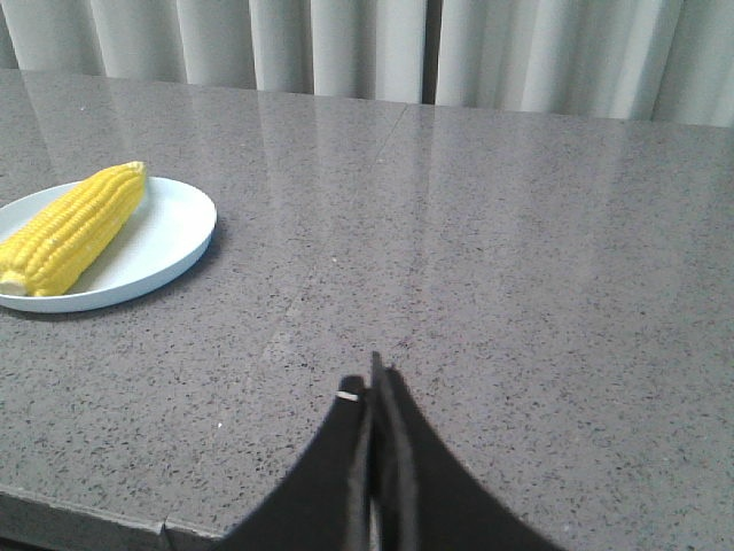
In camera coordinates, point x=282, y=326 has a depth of 37.4 centimetres.
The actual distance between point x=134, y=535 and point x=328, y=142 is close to 47.2 centimetres.
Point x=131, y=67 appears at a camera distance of 85.8 centimetres.
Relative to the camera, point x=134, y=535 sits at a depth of 26.2 centimetres.
